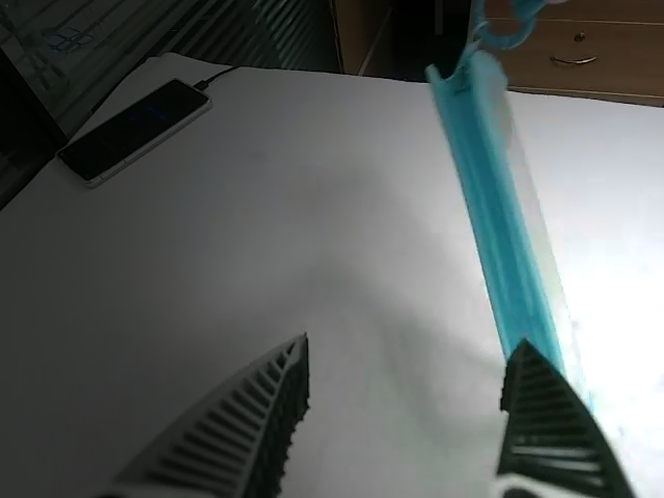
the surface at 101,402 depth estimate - 34.7 cm
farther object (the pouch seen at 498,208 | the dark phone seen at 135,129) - the dark phone
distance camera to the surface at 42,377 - 36.5 cm
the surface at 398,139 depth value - 48.1 cm
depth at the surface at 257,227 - 43.3 cm
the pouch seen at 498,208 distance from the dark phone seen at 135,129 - 45.9 cm
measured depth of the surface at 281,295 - 38.4 cm
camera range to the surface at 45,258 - 44.1 cm
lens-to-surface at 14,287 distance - 42.5 cm
